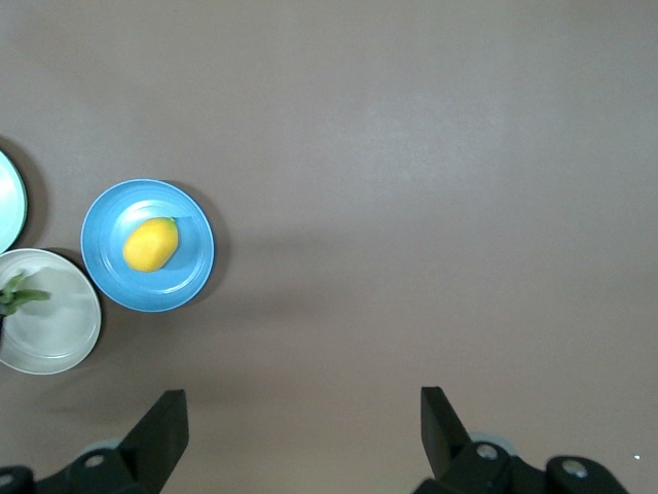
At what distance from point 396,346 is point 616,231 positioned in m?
0.36

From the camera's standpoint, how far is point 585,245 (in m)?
0.57

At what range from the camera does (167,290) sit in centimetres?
59.3

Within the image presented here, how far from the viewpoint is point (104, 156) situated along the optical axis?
0.58 meters

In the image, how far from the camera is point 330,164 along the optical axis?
0.57 m

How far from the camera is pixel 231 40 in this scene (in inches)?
21.84

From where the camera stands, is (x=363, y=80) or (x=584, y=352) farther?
(x=584, y=352)

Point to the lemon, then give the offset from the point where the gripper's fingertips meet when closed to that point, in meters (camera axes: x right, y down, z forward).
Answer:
(151, 243), offset (-0.230, -0.067, 0.366)

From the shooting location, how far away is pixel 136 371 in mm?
617

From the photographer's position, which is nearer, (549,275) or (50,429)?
(549,275)

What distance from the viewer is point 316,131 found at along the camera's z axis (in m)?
0.57

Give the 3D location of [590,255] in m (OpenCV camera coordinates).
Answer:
(0.378, 0.010, 0.575)

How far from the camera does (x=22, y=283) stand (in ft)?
1.93

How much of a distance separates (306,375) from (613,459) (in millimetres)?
493

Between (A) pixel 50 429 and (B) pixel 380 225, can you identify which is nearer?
(B) pixel 380 225

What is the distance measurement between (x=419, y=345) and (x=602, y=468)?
0.51m

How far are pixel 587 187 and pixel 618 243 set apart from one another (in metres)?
0.09

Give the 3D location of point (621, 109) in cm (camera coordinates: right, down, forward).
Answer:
(40.3, -19.3, 54.8)
